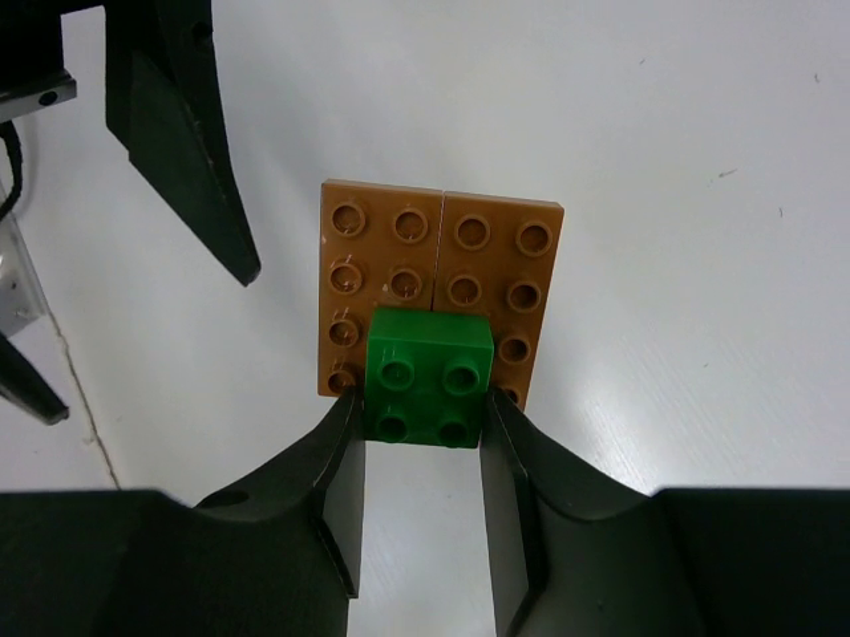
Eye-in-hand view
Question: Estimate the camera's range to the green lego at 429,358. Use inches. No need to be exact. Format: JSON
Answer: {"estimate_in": 5}

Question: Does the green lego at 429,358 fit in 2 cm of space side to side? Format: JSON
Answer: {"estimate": false}

